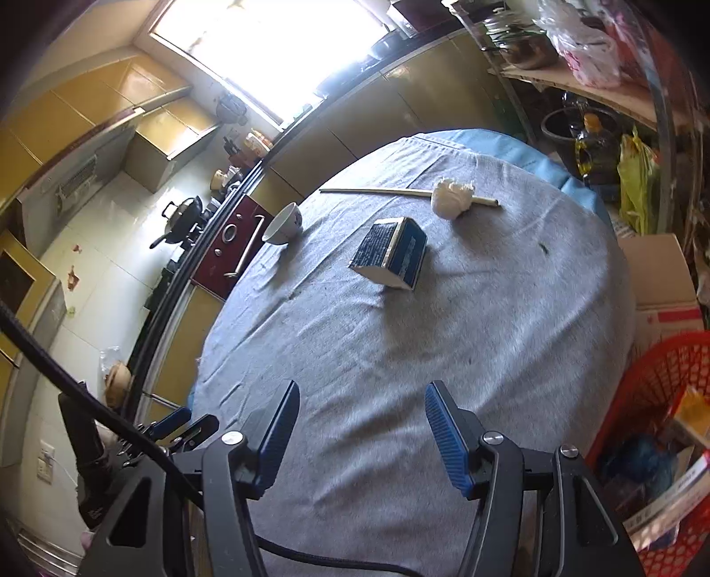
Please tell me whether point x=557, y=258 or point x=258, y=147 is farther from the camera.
Point x=258, y=147
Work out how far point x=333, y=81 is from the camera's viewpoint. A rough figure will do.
Around 110 cm
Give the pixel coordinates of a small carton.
x=390, y=252
